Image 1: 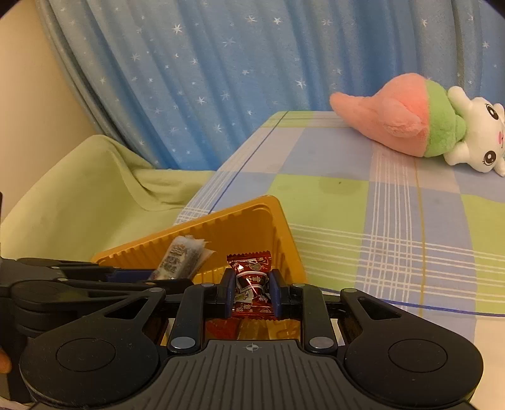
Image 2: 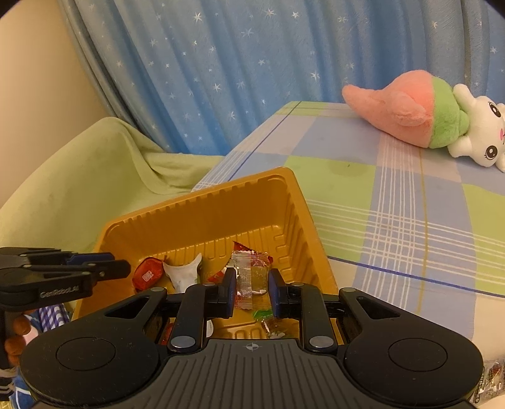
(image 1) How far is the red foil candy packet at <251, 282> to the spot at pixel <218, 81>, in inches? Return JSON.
{"answer_in": 27.0}
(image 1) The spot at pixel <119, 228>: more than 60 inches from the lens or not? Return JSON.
{"answer": false}
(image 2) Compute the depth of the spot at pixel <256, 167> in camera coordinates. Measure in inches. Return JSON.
{"answer_in": 15.6}
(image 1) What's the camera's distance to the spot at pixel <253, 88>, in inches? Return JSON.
{"answer_in": 24.1}
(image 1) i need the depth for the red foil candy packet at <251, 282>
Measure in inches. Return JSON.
{"answer_in": 5.5}
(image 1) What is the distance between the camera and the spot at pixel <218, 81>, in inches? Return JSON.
{"answer_in": 25.0}
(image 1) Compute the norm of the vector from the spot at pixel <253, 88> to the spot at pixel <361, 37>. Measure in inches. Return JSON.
{"answer_in": 13.4}
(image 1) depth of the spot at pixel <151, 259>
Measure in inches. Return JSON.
{"answer_in": 10.9}
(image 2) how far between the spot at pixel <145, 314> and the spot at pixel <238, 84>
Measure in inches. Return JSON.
{"answer_in": 30.5}
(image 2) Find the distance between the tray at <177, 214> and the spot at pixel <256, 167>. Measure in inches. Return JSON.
{"answer_in": 6.7}
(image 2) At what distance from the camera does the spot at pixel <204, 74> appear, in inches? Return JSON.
{"answer_in": 26.8}
